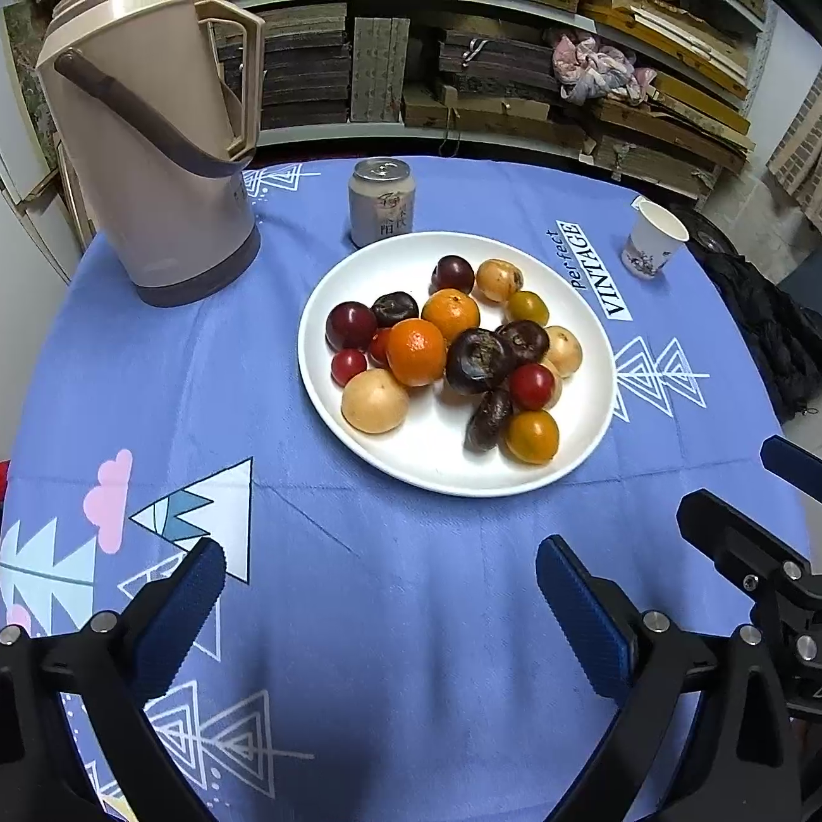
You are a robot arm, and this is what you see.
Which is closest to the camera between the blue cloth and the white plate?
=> the blue cloth
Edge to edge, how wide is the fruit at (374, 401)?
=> 0.044 m
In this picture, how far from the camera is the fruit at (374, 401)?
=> 0.255 m
